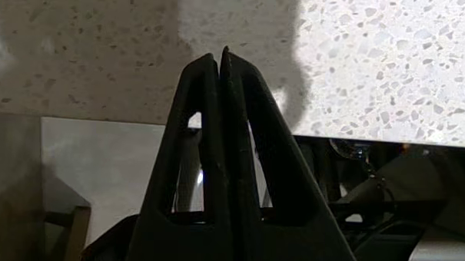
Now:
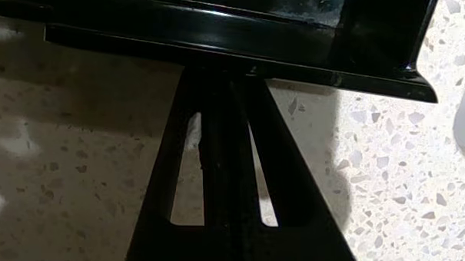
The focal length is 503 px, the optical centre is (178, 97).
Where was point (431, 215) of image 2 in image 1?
out of view
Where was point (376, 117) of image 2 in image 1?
out of view
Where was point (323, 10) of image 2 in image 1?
out of view
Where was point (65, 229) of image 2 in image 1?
out of view
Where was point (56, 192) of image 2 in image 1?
out of view
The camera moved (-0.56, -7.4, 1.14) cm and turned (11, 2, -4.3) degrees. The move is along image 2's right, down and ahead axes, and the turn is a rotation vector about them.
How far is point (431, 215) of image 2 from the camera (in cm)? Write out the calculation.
In image 1: out of view, so can't triangulate
Depth ~ 17.8 cm
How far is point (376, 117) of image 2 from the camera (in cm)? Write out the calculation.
In image 1: out of view, so can't triangulate
Depth ~ 16.6 cm
